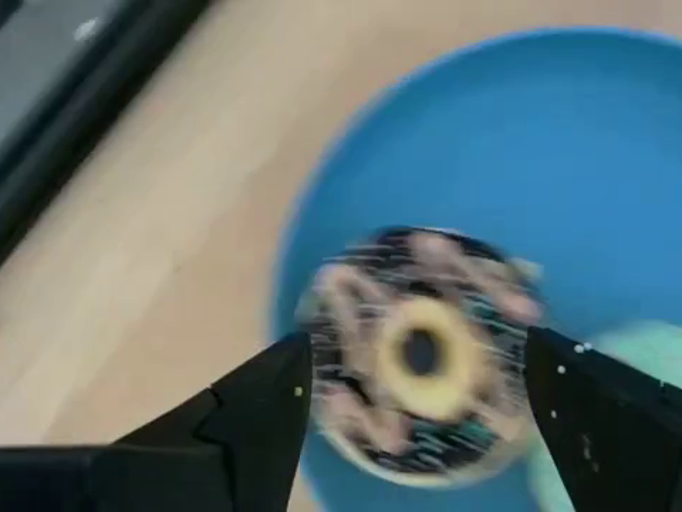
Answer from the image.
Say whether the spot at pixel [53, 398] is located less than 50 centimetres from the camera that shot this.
Yes
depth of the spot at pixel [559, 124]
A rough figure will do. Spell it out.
Seventeen centimetres
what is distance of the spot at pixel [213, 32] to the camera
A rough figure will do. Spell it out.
Twenty-two centimetres
